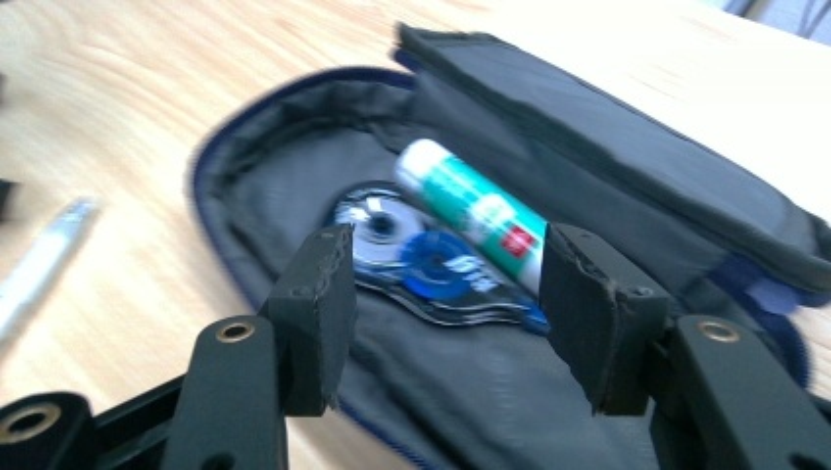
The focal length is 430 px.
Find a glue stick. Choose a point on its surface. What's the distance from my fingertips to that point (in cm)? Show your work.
Where the fingertips would meet: pixel (448, 259), depth ≈ 11.2 cm
Glue stick: pixel (481, 210), depth ≈ 16.9 cm
Ahead = object depth − fingertip depth = 16.9 − 11.2 = 5.7 cm
Right of the fingertips ≈ 1.7 cm
Down from the fingertips ≈ -1.6 cm
Straight-line distance = √(ahead² + right² + down²) = √(5.7² + 1.7² + (-1.6)²) = 6.2 cm
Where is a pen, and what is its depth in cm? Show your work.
Pixel: (24, 286)
Edges: (25, 256), (53, 277)
Size in pixels = √((53 − 25)² + (277 − 256)²) = 35 px
True size ≈ 1.4 cm
Distance from the camera = focal length × true size ÷ size in pixels = 430 × 1.4 ÷ 35 = 17.2 cm
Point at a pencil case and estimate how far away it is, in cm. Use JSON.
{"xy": [463, 394], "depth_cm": 14.2}
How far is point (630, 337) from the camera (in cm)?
7.1
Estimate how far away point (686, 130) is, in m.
0.246
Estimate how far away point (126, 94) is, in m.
0.250
